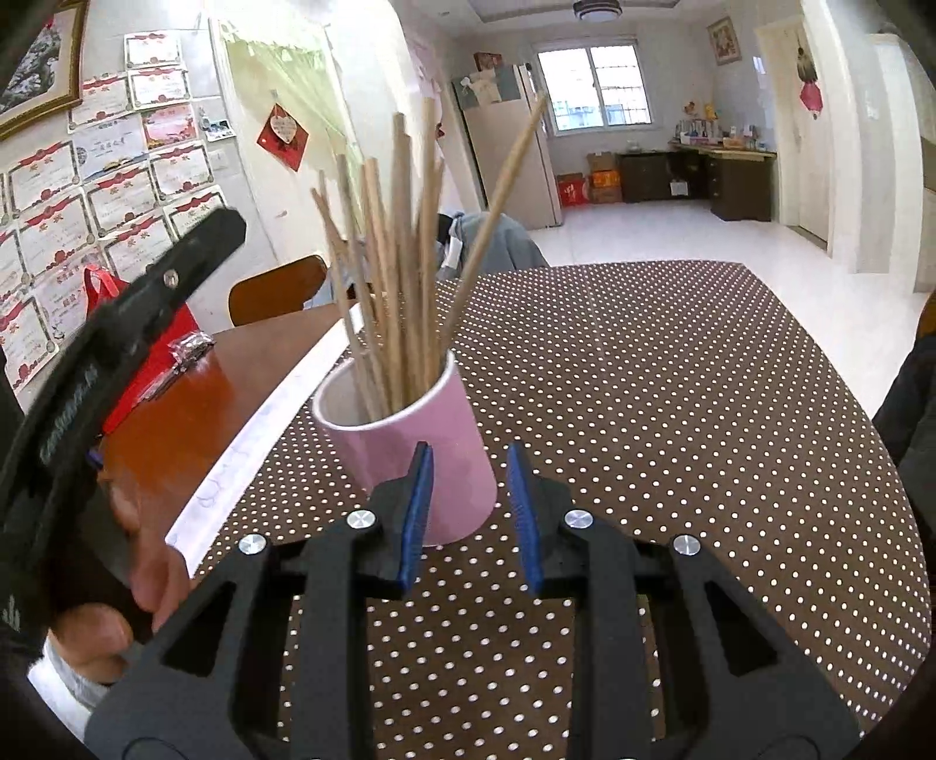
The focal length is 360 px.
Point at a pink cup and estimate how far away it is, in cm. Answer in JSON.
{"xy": [375, 452], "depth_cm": 16.8}
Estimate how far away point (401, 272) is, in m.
0.197
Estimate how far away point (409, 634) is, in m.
0.162
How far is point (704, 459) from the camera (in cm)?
20.8
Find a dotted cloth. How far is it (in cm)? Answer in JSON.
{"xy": [667, 389], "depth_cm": 27.5}
